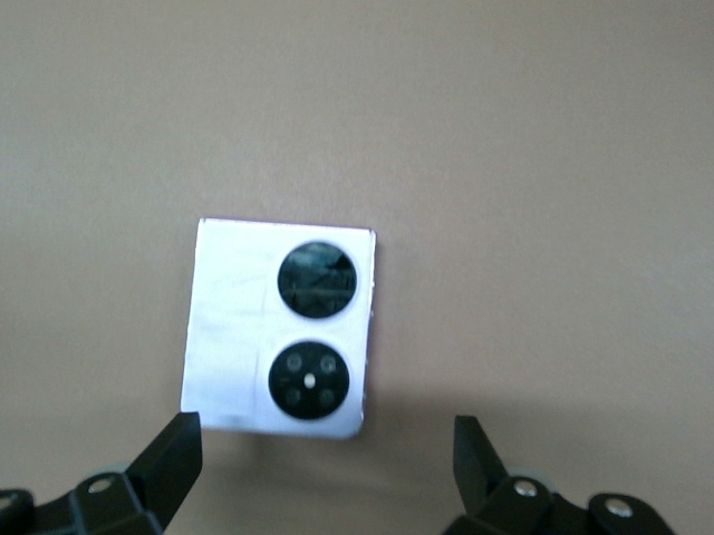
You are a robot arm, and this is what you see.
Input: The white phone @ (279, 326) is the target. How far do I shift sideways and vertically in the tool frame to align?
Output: 2.2cm to the left and 3.5cm up
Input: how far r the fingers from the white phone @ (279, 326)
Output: about 4.5cm
